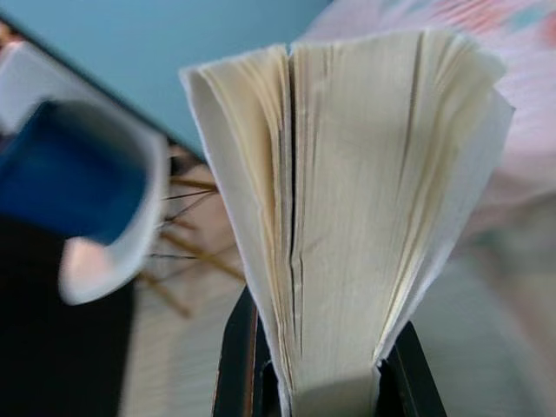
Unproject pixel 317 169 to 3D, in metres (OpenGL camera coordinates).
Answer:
(0.007, 0.006, -0.061)

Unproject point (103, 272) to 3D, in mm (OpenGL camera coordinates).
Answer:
(-414, -163, -840)

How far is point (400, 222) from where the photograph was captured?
6.3 centimetres

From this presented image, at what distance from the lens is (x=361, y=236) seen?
0.063 m

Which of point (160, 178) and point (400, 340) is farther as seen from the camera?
point (160, 178)

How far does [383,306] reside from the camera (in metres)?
0.065

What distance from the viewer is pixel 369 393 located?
71 millimetres

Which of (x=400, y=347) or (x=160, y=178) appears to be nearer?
(x=400, y=347)

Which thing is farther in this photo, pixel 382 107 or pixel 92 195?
pixel 92 195

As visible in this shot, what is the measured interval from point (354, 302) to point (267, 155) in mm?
31

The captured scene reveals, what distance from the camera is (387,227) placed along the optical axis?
63mm

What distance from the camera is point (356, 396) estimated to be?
72 millimetres

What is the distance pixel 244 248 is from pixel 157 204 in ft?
2.549

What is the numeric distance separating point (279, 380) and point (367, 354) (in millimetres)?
18

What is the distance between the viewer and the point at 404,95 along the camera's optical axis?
0.059m

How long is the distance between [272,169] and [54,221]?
0.904 meters

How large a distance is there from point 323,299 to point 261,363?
0.020 m

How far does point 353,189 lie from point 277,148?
0.015 metres

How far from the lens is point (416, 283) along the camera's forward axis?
65 millimetres

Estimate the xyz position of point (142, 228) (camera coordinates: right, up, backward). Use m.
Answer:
(-0.307, -0.057, -0.806)

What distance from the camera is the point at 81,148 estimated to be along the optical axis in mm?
808
